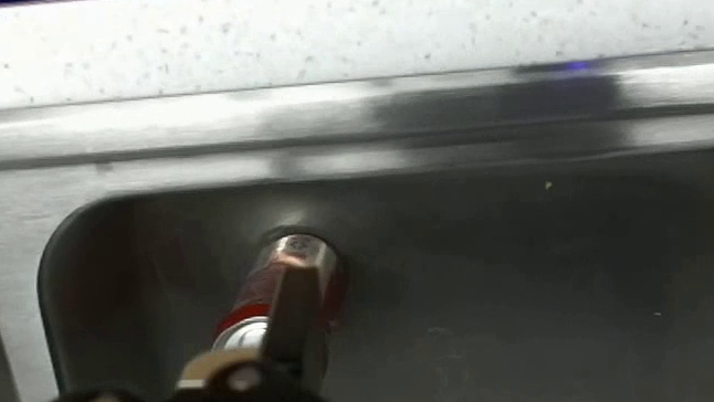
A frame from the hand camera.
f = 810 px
Distance of the point at <691, 276> from the lens in m? Answer in JSON. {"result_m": 0.463}
Distance of the point at <495, 125> from the lens in m? Answer in JSON. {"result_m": 0.315}
Distance of the point at <87, 105> from the lens in m? Answer in JSON. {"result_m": 0.329}
Distance of the point at <620, 88> from the lens in m? Answer in JSON. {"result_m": 0.306}
Distance of the point at <596, 64> from the lens in m? Answer in JSON. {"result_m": 0.306}
Distance of the point at <648, 255> from the lens in m? Answer in JSON. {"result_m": 0.463}
dist the point at <691, 276> to the point at <406, 292> in m? Answer in JSON. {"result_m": 0.167}
